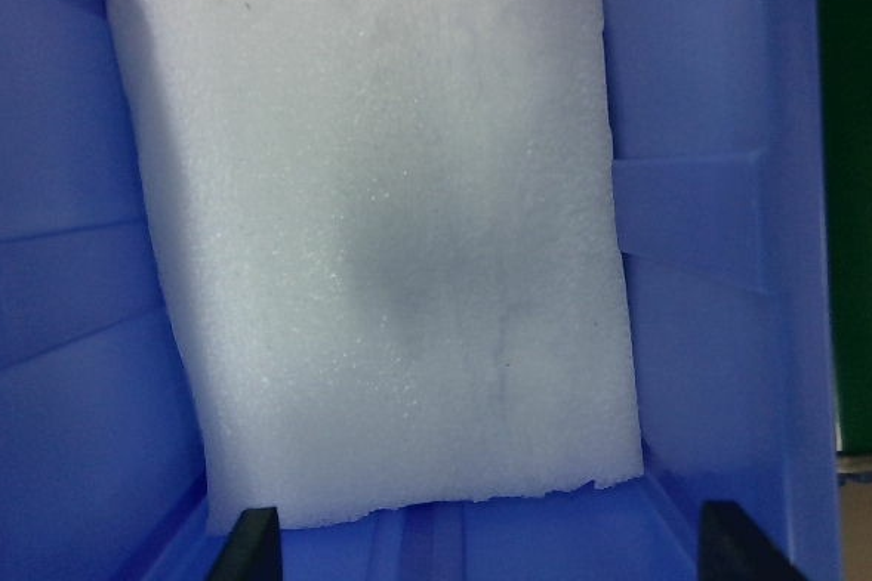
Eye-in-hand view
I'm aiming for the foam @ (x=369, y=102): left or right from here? Left
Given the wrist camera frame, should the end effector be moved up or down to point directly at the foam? Up
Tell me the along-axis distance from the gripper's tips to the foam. 9.4 cm
